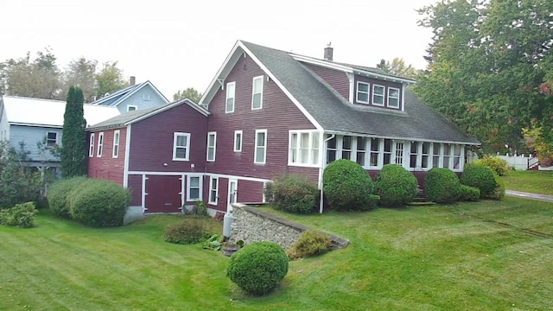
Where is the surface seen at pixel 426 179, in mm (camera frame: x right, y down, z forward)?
(7514, 1191, 21703)

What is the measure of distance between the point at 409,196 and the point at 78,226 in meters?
15.8

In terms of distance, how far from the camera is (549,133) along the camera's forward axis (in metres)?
24.0

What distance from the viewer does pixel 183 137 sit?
25172 mm

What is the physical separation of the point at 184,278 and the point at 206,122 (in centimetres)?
1491

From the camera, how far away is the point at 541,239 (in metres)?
14.2

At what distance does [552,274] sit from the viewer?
34.4ft

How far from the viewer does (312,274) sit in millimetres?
11062

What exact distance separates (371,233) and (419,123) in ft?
37.2

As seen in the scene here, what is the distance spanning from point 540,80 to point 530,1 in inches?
146

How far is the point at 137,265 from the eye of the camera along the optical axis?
13891 millimetres

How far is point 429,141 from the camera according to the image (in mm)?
21906

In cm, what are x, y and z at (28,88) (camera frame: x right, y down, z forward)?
(-3025, -818, 5291)

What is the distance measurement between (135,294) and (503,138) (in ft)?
94.6

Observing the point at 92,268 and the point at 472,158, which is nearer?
the point at 92,268

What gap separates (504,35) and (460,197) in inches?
326

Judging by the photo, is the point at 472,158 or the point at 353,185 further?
the point at 472,158

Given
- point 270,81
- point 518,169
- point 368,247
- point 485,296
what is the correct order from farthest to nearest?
point 518,169, point 270,81, point 368,247, point 485,296

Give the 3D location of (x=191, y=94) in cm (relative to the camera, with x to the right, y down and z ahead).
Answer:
(-1383, -990, 7038)

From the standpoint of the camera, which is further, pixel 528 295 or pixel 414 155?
pixel 414 155

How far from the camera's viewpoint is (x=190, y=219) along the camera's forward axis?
21.5m

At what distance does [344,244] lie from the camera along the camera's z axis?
12.6 meters

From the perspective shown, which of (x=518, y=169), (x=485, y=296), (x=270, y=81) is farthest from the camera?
(x=518, y=169)
